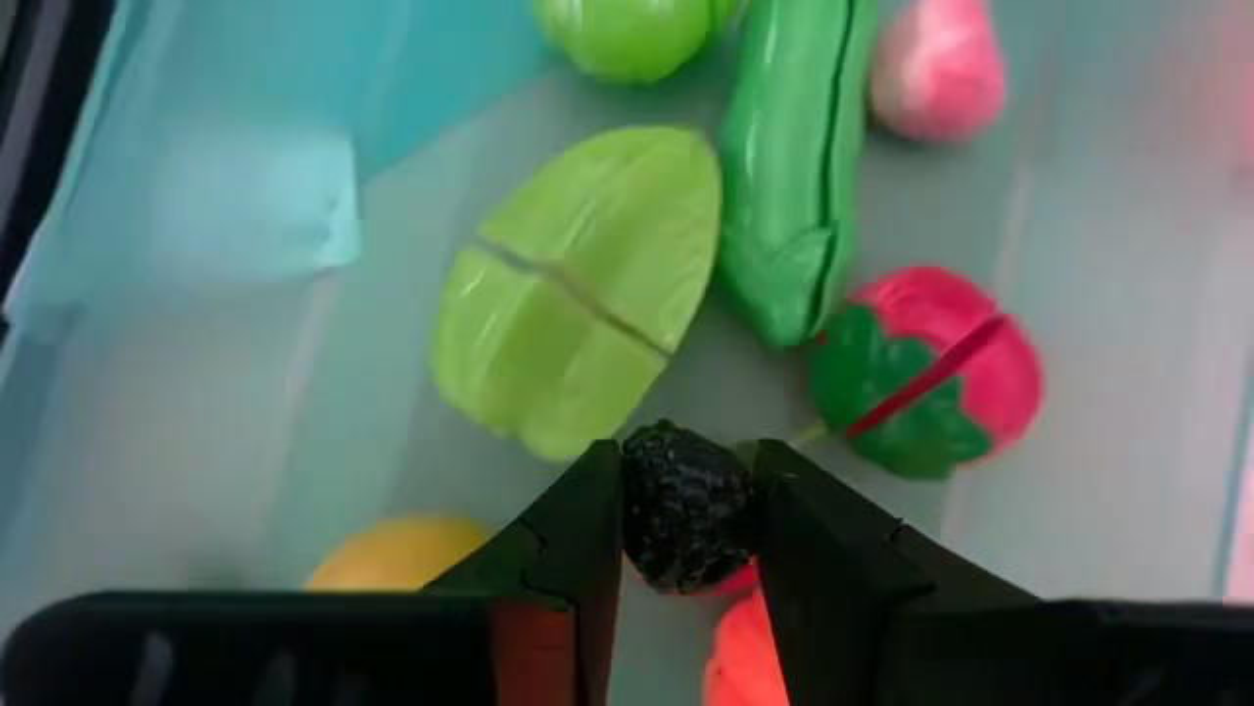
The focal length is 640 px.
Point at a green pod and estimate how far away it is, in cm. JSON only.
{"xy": [794, 126], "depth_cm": 13.6}
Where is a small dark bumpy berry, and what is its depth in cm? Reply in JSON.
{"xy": [686, 477], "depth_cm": 9.5}
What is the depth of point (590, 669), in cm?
6.9
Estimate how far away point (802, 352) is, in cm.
16.0
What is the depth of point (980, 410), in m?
0.117
